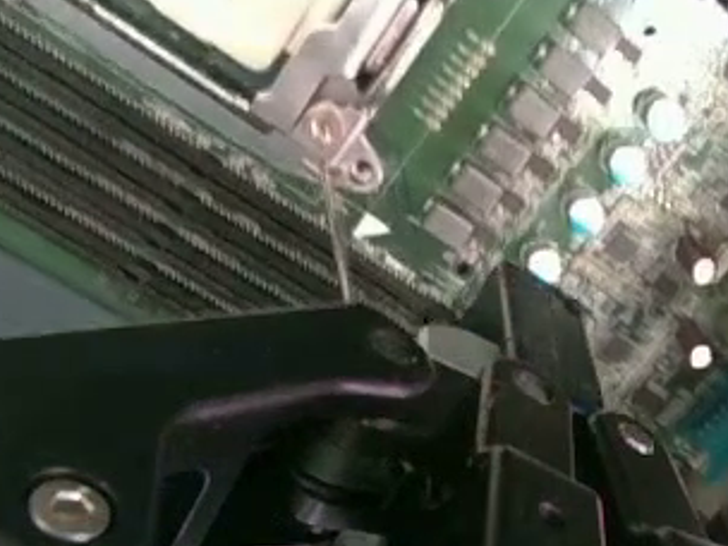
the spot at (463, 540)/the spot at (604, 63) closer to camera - The spot at (463, 540)
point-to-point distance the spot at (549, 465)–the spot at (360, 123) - 12.6 cm
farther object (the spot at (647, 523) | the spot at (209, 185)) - The spot at (209, 185)
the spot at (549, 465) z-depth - 9.8 cm
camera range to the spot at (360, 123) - 21.1 cm
